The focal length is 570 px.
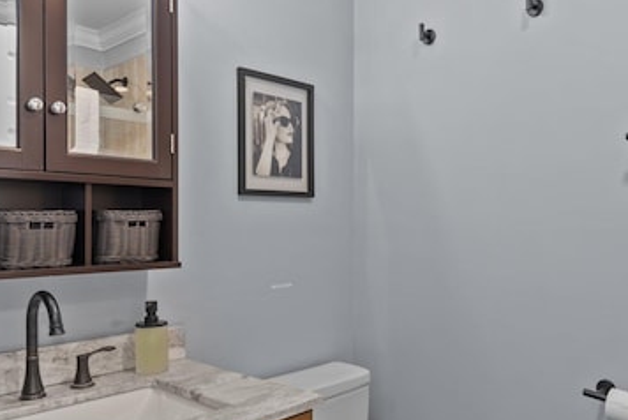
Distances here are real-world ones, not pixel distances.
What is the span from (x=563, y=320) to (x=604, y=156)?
50cm

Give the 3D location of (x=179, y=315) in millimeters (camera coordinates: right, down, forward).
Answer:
(-388, 309, 1699)

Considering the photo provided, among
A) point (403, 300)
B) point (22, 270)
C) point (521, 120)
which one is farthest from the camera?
point (403, 300)

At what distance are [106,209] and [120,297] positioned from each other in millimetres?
261

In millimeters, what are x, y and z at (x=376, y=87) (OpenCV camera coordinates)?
(244, -466, 2154)

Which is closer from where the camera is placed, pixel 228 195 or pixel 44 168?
pixel 44 168

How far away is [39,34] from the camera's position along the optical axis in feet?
4.25

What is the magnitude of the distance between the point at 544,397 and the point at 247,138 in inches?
48.9

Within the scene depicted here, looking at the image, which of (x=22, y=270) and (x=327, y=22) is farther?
(x=327, y=22)

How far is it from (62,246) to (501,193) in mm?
1248

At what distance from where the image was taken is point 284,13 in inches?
79.2

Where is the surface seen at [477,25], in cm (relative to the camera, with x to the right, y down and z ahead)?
(54, -61, 184)

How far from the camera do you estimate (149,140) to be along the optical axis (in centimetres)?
148

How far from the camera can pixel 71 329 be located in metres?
1.51

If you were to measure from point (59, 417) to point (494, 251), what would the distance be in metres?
1.28

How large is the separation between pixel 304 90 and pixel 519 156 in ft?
2.61

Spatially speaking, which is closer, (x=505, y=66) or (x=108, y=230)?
(x=108, y=230)

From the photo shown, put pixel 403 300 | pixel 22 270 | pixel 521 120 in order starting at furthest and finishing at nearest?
pixel 403 300
pixel 521 120
pixel 22 270

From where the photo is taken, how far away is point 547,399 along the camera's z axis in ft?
5.38

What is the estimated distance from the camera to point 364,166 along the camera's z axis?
2190 millimetres

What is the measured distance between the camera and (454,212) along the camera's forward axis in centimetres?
190

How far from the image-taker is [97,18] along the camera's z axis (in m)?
1.40

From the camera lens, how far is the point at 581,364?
1.57 meters
